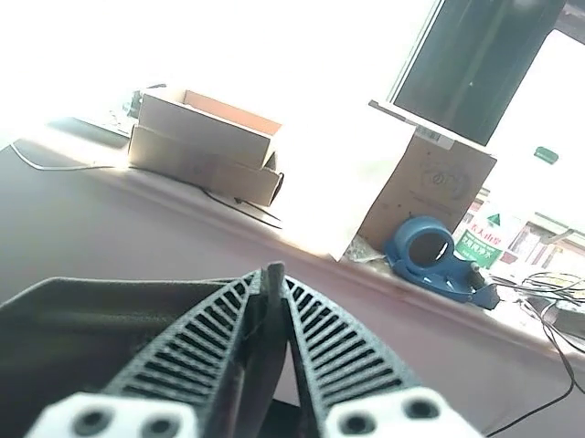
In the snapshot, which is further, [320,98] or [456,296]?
[320,98]

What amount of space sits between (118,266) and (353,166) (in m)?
0.350

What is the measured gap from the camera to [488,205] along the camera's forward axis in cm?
68.8

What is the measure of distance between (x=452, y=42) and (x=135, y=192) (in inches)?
26.47

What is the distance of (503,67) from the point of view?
0.833 metres

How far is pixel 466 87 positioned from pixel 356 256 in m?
0.491

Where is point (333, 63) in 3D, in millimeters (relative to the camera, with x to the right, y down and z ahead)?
(91, -306, 850)

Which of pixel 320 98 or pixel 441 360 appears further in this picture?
pixel 320 98

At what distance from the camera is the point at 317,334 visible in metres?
0.103

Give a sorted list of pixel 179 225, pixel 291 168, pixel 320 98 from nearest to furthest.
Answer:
pixel 179 225, pixel 291 168, pixel 320 98

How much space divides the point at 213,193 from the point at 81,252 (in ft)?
0.612

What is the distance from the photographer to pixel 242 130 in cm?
53.0

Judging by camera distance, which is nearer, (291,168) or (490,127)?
(291,168)

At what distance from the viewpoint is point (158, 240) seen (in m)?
0.542

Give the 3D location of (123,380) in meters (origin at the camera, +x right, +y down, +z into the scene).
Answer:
(-0.033, 0.034, 0.085)

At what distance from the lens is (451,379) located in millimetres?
612

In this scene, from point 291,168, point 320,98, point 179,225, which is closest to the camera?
point 179,225

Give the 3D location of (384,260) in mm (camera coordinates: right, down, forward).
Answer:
(142, 71, 617)

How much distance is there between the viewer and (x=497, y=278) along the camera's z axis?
0.712 meters

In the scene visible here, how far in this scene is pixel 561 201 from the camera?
961 millimetres

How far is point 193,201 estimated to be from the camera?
0.527 metres

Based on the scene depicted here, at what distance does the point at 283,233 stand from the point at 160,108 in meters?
0.222

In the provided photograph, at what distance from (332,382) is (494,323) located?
586 mm
